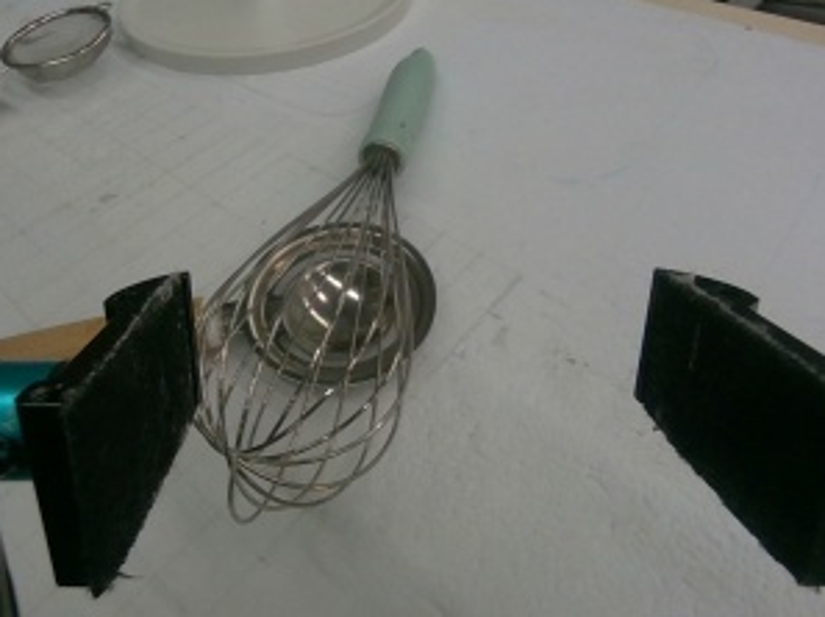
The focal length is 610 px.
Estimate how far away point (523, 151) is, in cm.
29.5
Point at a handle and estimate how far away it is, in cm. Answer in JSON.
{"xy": [401, 109], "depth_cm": 28.2}
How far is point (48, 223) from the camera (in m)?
0.284
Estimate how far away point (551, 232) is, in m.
0.257
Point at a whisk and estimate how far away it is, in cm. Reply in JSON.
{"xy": [318, 318], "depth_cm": 22.3}
